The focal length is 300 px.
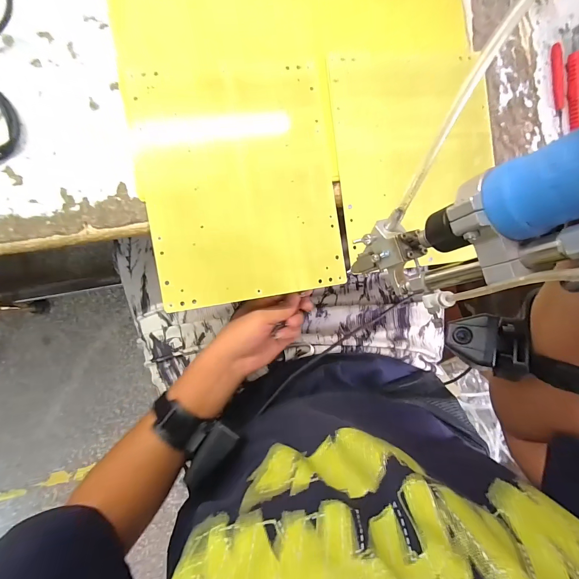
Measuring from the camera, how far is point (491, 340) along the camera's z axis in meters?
0.192

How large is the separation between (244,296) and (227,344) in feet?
0.201

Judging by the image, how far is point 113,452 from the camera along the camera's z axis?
0.302 meters

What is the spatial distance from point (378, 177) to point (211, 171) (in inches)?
7.29

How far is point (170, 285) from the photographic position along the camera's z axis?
1.003ft

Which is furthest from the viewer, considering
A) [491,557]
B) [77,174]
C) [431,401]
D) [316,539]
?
[431,401]

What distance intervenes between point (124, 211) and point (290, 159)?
0.180 m

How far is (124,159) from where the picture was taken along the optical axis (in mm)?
299

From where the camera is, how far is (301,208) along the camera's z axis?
1.074 feet

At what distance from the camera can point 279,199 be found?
1.063 feet

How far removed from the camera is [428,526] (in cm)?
18.8

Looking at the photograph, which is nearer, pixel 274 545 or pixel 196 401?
pixel 274 545

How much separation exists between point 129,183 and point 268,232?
5.82 inches

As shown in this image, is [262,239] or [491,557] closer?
[491,557]

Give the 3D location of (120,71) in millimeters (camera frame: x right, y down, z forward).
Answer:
(-167, -216, 298)

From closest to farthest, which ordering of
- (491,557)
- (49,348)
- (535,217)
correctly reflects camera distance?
1. (535,217)
2. (491,557)
3. (49,348)

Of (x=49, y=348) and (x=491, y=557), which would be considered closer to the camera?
(x=491, y=557)

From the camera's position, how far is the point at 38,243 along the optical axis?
0.961ft

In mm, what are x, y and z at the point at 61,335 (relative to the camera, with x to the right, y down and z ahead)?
(-745, 150, 984)

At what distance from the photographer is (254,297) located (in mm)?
321

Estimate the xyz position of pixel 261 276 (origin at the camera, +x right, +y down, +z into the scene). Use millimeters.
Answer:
(-30, -14, 323)

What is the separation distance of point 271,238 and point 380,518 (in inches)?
10.07

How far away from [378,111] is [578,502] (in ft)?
1.280
